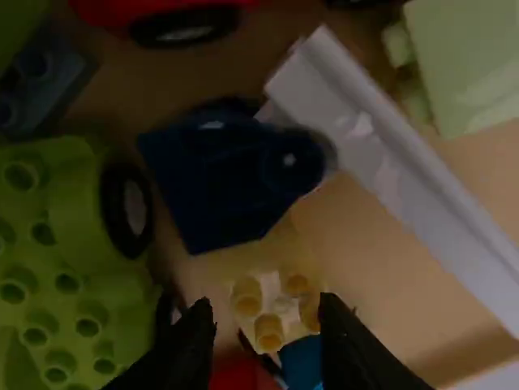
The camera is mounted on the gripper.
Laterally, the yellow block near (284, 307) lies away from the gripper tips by 0.5cm to the right.
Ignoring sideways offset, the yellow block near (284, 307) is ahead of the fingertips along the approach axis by 0.6cm.
